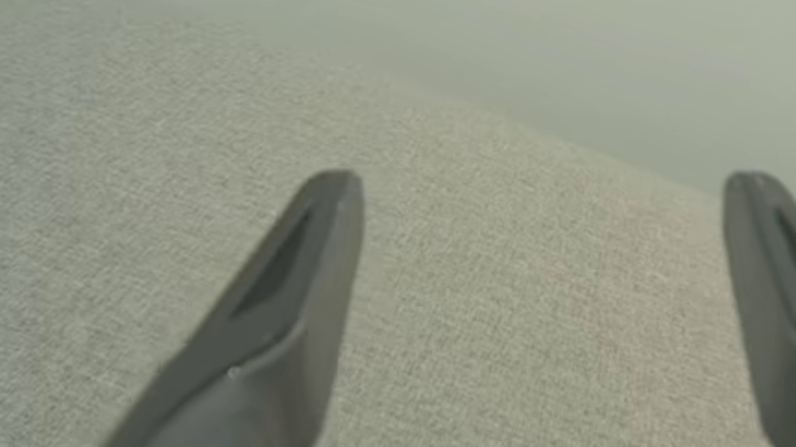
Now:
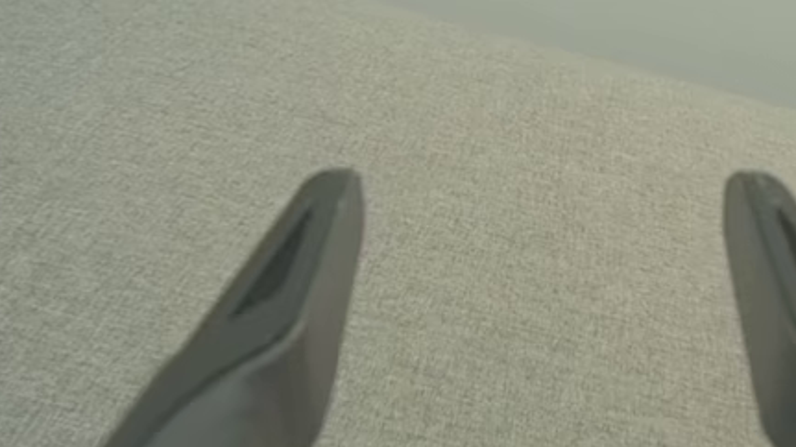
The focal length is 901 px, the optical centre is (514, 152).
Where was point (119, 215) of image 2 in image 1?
[174, 288]
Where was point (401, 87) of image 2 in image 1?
[449, 182]
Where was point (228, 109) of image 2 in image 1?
[283, 188]
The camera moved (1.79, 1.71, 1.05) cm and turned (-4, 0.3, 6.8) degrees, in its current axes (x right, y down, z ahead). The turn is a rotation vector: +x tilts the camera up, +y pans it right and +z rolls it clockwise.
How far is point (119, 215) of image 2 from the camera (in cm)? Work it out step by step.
Same point in image 1: (174, 288)
Lens distortion: small
With the camera's turn undone = (174, 288) rotated by (4, -0.3, -6.8) degrees = (187, 264)
Parallax in x = 187 - 119 = 68 px
Pixels from centre = 187 - 514 = -327 px
Depth = (focal length · move right - pixels from centre · move ahead) / parallax = (901 · 1.79 - (-327) · 1.05) / 68 = (1612.79 - (-343.35)) / 68 = 1956.14 / 68 = 28.8 cm
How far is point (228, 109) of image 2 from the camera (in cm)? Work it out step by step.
Same point in image 1: (283, 188)
Lens distortion: small
With the camera's turn undone = (283, 188) rotated by (4, -0.3, -6.8) degrees = (280, 153)
Parallax in x = 280 - 228 = 52 px
Pixels from centre = 280 - 514 = -234 px
Depth = (focal length · move right - pixels from centre · move ahead) / parallax = (901 · 1.79 - (-234) · 1.05) / 52 = (1612.79 - (-245.7)) / 52 = 1858.49 / 52 = 35.7 cm
